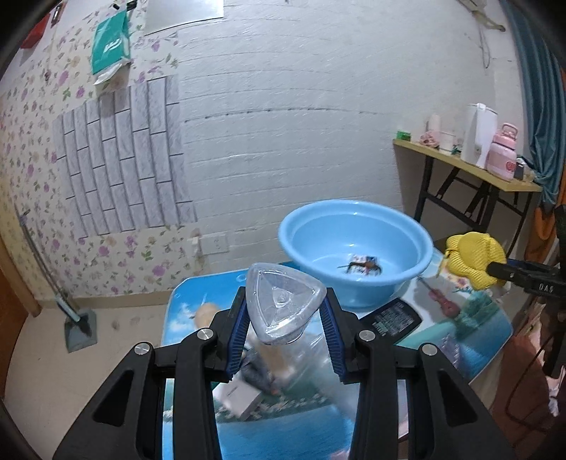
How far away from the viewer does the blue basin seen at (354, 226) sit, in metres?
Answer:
About 0.438 m.
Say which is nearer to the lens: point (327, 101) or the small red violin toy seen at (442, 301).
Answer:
The small red violin toy seen at (442, 301).
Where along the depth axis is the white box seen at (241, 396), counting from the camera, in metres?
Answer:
About 0.179 m.
